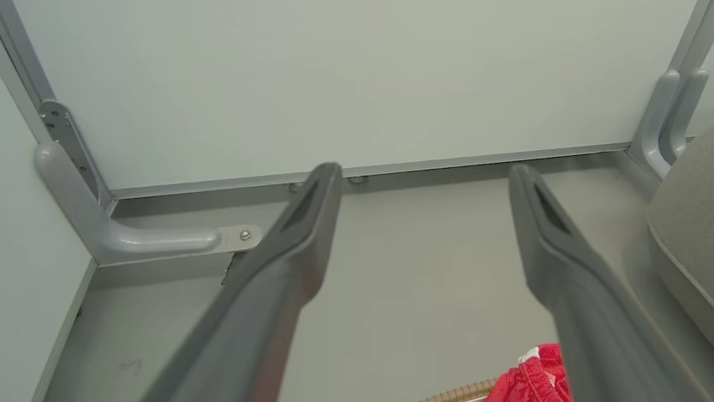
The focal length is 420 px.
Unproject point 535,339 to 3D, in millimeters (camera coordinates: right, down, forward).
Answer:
(247, 192, 567)

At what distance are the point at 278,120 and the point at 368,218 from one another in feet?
0.764

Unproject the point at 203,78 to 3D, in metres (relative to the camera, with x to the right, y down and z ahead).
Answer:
(-0.208, -0.168, 0.578)

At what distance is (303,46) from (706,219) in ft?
1.837

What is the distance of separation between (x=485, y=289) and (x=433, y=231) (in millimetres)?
138

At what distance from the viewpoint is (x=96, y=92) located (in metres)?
0.573

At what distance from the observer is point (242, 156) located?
0.675 m

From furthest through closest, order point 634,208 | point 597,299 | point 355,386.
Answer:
point 634,208 > point 355,386 > point 597,299

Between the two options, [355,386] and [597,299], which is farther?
[355,386]

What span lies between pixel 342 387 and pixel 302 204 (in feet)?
1.641

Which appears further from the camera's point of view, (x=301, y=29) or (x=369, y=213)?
(x=369, y=213)

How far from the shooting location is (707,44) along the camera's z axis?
2.069 feet

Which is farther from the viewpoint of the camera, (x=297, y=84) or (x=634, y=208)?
(x=634, y=208)

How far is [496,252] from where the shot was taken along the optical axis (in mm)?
679

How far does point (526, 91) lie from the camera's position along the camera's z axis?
656mm

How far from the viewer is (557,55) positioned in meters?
0.616

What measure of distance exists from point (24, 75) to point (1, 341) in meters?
0.316

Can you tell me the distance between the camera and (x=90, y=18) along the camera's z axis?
50.8cm

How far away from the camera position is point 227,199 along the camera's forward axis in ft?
2.561

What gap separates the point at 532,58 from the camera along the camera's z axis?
24.23 inches

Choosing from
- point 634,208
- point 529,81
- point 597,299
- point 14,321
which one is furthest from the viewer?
point 634,208

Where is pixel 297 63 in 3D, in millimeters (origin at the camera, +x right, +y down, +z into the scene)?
(-82, -193, 578)

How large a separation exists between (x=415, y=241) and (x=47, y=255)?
0.485 meters
